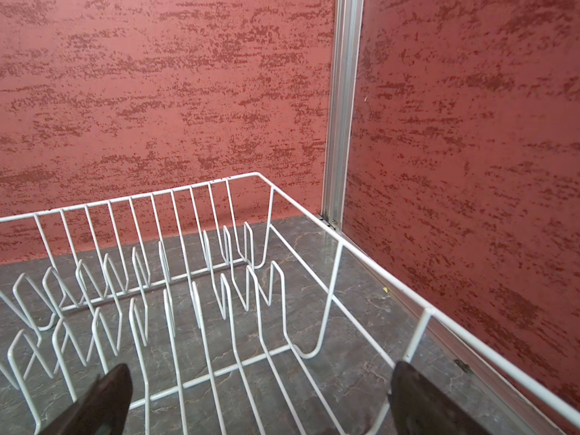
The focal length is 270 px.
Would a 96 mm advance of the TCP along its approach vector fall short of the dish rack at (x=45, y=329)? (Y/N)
Y

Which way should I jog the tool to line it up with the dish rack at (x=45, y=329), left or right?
I'd say left.

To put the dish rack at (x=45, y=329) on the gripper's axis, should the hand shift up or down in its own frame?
You'd move down.

